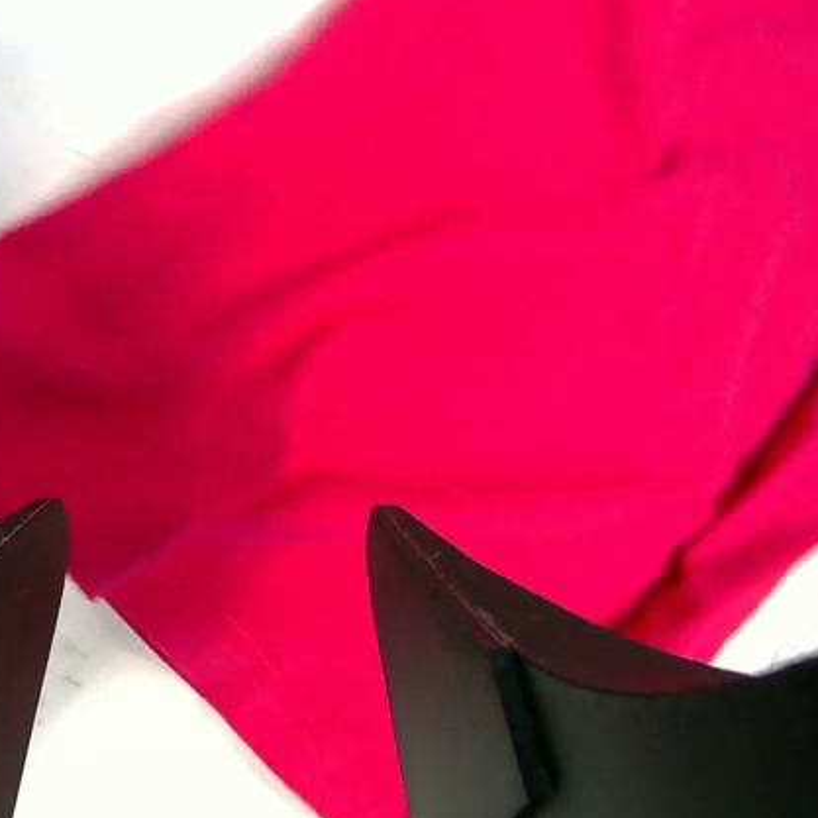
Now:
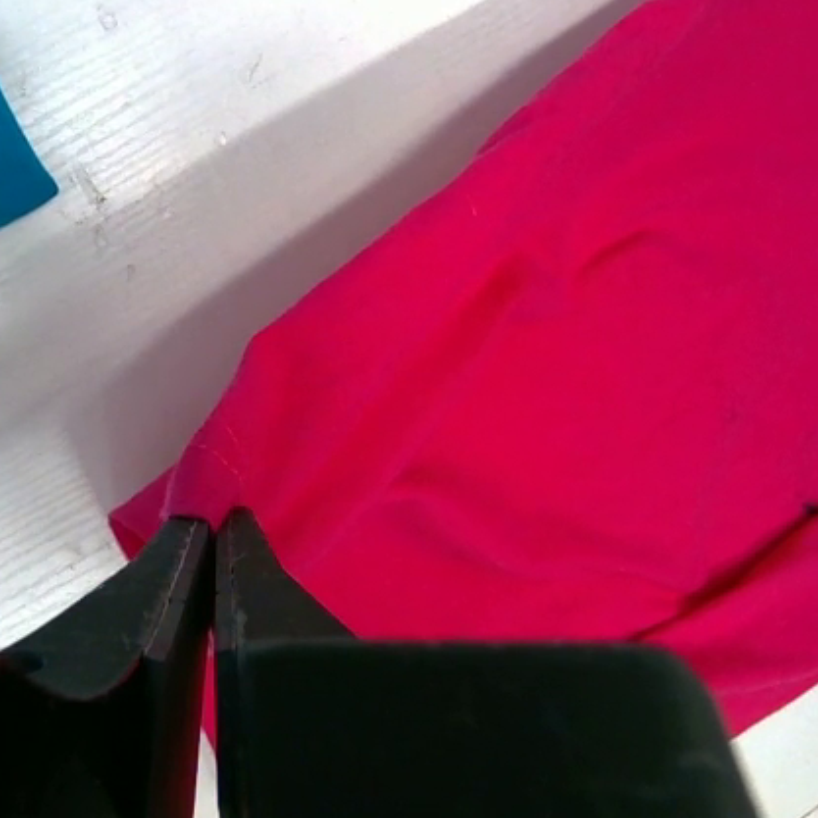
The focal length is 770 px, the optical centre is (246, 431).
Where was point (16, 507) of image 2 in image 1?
out of view
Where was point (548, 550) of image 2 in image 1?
[550, 514]
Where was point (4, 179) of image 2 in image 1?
out of view
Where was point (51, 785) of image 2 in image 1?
on the gripper
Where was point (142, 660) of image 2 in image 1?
on the gripper
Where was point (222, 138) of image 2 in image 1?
[86, 164]
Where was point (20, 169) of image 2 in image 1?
out of view
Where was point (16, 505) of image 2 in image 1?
out of view
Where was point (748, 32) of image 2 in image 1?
out of view
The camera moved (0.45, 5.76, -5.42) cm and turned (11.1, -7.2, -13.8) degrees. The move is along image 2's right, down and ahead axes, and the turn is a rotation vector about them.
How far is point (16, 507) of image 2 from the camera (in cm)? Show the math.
Same point in image 1: out of view, so can't triangulate
Depth by eye ~ 23.1 cm
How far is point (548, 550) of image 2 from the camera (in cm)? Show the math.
Same point in image 1: (550, 514)
Lens distortion: small
With the camera's turn undone = (550, 514) rotated by (-11.1, 7.2, 13.8) degrees = (636, 771)
Disparity in y = 771 - 550 = 221 px
Pixels from centre = 771 - 431 = 340 px
Depth = (focal length * move down - pixels from centre * move ahead) / disparity = (770 * 5.76 - 340 * (-5.42)) / 221 = (4435.2 - (-1842.8)) / 221 = 6278 / 221 = 28.4 cm
